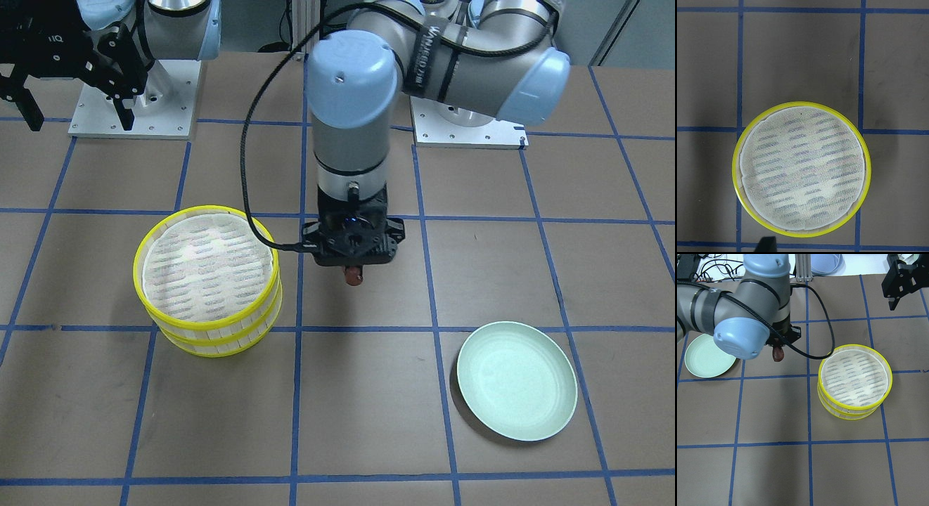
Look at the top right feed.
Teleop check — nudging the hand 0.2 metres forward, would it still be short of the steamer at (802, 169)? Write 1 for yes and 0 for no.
1

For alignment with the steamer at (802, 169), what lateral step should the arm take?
Left by 74 millimetres.

